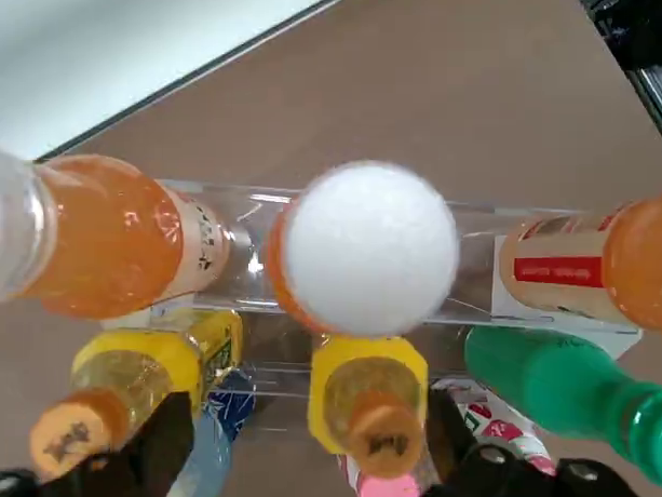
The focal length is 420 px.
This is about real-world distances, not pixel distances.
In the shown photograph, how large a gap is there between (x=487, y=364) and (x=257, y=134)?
13.03 inches

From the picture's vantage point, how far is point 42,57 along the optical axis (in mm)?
461

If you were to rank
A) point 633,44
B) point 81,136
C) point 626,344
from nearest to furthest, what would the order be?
point 626,344 → point 81,136 → point 633,44

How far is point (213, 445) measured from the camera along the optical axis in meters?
0.289

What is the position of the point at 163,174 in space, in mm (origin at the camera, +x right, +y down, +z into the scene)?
(-184, -81, 460)

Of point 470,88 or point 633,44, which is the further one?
point 633,44

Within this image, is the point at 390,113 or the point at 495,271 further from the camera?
the point at 390,113

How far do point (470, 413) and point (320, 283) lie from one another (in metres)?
0.339

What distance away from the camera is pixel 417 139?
0.475 meters

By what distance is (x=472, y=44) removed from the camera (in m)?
0.480

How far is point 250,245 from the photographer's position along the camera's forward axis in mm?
275

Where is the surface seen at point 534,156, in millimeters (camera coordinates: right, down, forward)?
(236, -107, 481)

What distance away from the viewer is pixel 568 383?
24.4cm

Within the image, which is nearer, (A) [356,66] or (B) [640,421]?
(B) [640,421]

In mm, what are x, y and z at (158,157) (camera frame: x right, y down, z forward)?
(-190, -101, 461)

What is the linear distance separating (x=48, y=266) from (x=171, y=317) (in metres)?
0.174

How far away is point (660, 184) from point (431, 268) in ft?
1.811

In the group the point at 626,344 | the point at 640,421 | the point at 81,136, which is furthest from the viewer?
the point at 81,136

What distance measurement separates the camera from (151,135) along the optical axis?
18.16 inches

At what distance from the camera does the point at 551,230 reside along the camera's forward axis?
0.790 feet

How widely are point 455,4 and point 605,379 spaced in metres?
0.437

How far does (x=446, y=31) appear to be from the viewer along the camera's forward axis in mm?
479

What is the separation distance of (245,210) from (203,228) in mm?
64
